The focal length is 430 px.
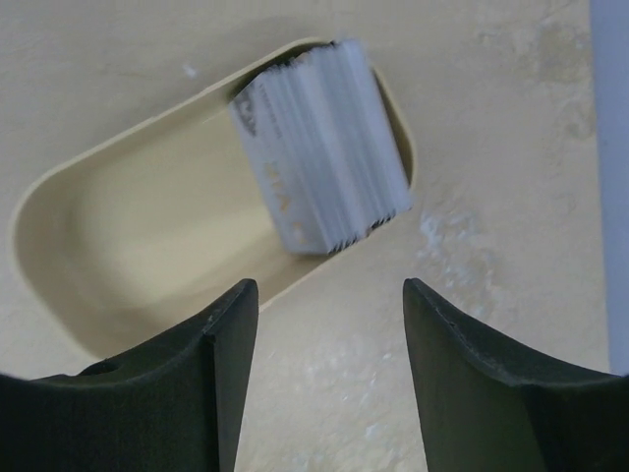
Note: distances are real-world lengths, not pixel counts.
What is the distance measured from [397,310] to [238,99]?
16.2 cm

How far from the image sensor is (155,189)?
23.0 centimetres

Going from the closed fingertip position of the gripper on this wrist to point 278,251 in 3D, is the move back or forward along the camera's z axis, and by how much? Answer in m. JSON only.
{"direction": "forward", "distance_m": 0.103}

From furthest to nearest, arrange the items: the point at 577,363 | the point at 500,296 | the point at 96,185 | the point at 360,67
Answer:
the point at 577,363 → the point at 500,296 → the point at 96,185 → the point at 360,67

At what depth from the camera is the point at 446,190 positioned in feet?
0.925

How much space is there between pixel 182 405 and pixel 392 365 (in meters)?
0.227

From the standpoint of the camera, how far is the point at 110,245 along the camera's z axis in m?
0.226

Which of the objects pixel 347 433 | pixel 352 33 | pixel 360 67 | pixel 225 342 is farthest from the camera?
pixel 347 433

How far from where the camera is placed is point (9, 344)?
0.711ft

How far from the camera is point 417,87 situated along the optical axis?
26.9cm

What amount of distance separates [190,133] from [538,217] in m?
0.246

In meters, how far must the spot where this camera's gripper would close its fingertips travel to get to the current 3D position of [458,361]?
0.071

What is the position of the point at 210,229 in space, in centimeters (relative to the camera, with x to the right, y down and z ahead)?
(-5.7, -0.3, 24.0)

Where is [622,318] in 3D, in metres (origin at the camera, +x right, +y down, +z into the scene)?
(0.258, 0.069, 0.341)

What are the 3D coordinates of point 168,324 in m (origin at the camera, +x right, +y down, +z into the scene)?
(-0.080, 0.049, 0.238)

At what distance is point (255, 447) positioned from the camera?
0.259 m

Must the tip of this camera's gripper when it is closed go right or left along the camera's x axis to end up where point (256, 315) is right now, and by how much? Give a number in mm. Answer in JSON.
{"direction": "left", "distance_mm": 25}

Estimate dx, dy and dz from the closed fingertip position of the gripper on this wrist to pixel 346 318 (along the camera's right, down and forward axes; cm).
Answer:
(1.5, 3.4, 11.9)

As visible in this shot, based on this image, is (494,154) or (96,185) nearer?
(96,185)

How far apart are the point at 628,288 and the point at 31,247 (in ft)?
1.378

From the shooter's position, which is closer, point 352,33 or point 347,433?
point 352,33

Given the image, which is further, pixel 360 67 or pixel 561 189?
pixel 561 189

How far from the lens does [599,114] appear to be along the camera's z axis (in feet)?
1.046

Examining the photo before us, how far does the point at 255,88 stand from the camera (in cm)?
19.9

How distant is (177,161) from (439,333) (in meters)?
0.180

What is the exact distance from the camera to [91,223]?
0.223 meters

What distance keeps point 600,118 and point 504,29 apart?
111mm
